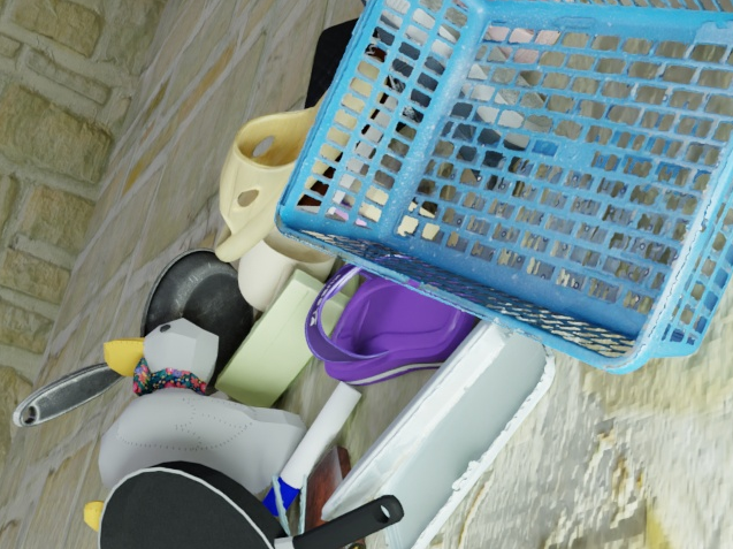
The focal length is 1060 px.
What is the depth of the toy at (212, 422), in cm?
103.0
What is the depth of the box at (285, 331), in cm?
110.4
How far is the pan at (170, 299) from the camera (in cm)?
119.1
